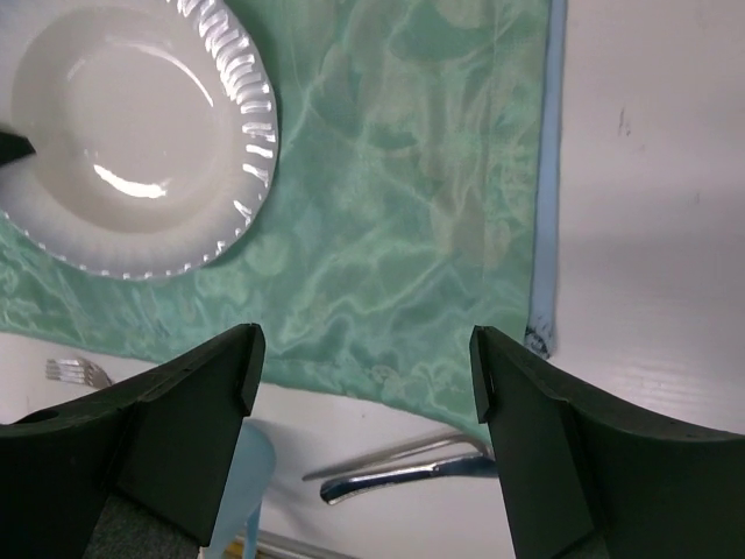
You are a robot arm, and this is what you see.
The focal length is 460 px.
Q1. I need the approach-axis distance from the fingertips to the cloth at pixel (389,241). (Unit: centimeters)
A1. The approach-axis offset between the TCP and the cloth at pixel (389,241) is 12.8 cm.

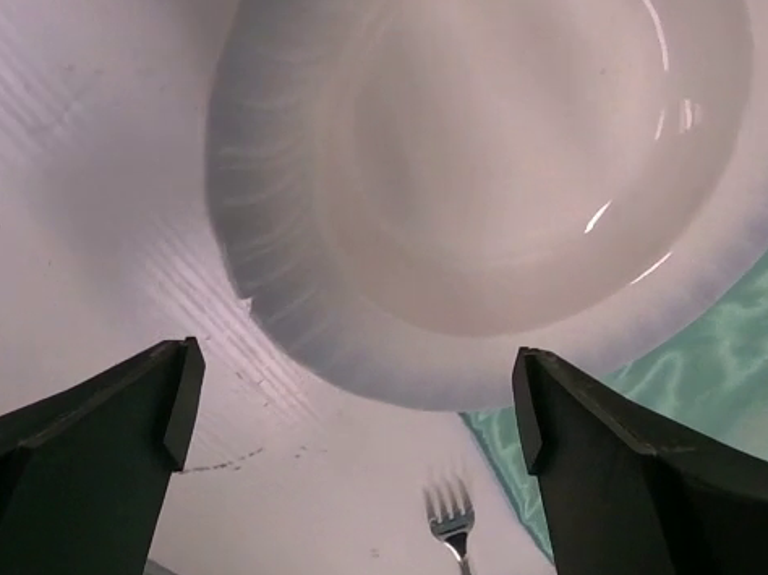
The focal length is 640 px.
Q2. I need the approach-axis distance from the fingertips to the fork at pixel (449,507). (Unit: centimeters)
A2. The approach-axis offset between the TCP and the fork at pixel (449,507) is 4.8 cm.

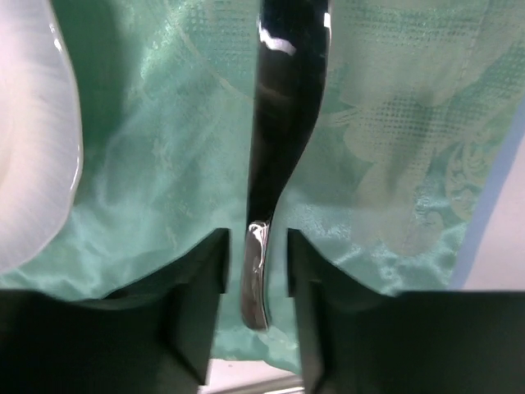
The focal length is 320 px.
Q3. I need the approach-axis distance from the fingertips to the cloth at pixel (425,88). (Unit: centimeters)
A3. The approach-axis offset between the TCP and the cloth at pixel (425,88) is 3.9 cm.

